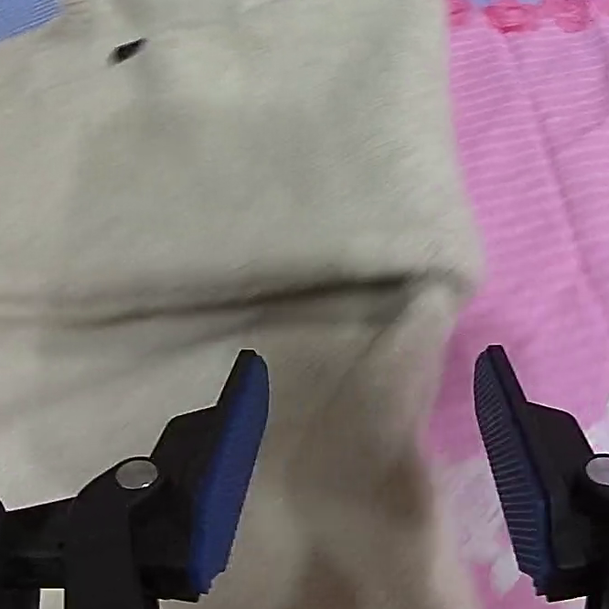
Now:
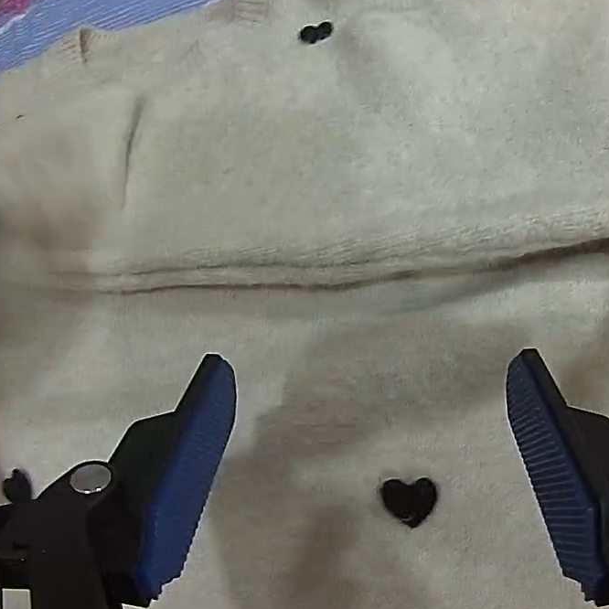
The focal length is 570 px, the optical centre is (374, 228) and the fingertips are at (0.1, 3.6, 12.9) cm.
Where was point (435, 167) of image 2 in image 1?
[196, 196]
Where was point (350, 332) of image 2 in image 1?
[111, 372]
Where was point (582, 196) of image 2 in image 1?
[327, 228]
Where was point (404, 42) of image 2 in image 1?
[195, 60]
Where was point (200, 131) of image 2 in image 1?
[6, 159]
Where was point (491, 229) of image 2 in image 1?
[229, 269]
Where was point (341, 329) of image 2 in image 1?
[102, 369]
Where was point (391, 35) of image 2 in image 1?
[184, 53]
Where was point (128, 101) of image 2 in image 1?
out of view
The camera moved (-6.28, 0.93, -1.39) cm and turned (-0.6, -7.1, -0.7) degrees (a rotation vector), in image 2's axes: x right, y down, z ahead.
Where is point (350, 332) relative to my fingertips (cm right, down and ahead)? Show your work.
Same point in image 1: (111, 372)
Lens distortion: too large to triangulate
Depth by eye ≈ 18.7 cm
Right of the camera = (x - centre x) × depth / focal length = (350 - 374) × 18.7 / 570 = -0.8 cm
Down from the camera = (y - centre y) × depth / focal length = (332 - 228) × 18.7 / 570 = 3.4 cm
Offset = (right, down, depth) - fingertips = (-0.8, 3.4, 18.7) - (0.1, 3.6, 12.9) = (-0.9, -0.2, 5.8) cm
Between the fingers? no
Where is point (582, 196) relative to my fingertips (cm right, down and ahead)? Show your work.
Same point in image 1: (327, 228)
Lens distortion: small
Corrected for the turn = (327, 228) rotated by (0.6, 7.1, 0.7) degrees = (398, 222)
Shift in x = 398 - 582 = -184 px
Pixels from centre = 398 - 374 = 24 px
Depth = (focal length × move right - pixels from centre × move ahead) / shift = (570 × (-6.28) - 24 × (-1.39)) / (-184) = (-3579.6 - (-33.36)) / (-184) = -3546.24 / (-184) = 19.3 cm
Right of the camera ≈ 7.4 cm
Down from the camera ≈ -1.2 cm
Offset = (right, down, depth) - fingertips = (7.4, -1.2, 19.3) - (0.1, 3.6, 12.9) = (7.3, -4.8, 6.4) cm
Between the fingers? no
